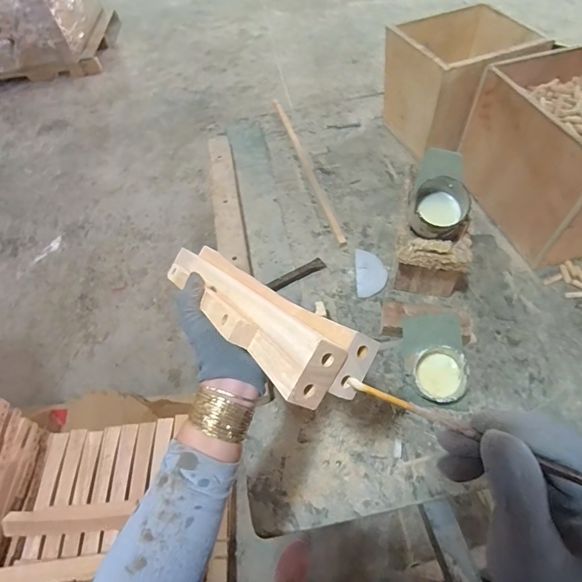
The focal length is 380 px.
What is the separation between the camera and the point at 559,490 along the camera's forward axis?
18.1cm

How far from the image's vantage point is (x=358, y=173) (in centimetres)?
93.7

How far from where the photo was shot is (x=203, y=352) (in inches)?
13.44

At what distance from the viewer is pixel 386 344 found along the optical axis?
0.670 m

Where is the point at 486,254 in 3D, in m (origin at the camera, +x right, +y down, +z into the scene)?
(0.396, -0.075, 0.765)

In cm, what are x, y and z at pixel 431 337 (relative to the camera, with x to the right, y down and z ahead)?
(23.3, 7.6, 62.7)

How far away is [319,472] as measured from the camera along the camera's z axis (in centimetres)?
56.4

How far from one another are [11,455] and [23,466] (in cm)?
6.2

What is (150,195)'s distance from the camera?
2218 millimetres

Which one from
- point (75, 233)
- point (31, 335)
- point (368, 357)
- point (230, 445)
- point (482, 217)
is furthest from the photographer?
point (75, 233)

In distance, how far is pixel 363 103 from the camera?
1105 mm

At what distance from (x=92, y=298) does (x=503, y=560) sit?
6.331ft

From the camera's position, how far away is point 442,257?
59.9 centimetres

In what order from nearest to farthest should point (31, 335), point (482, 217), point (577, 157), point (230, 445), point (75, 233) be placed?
point (230, 445), point (577, 157), point (482, 217), point (31, 335), point (75, 233)

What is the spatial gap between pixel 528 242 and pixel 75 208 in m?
2.298

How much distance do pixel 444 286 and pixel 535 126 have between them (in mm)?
301

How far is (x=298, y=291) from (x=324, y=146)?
477mm

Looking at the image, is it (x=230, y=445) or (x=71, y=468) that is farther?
(x=71, y=468)

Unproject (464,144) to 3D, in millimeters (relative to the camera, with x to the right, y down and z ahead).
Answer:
(382, -324, 834)

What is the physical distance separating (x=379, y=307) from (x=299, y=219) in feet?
0.914

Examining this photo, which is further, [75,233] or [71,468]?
[75,233]

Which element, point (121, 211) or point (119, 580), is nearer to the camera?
point (119, 580)

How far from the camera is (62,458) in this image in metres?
1.040
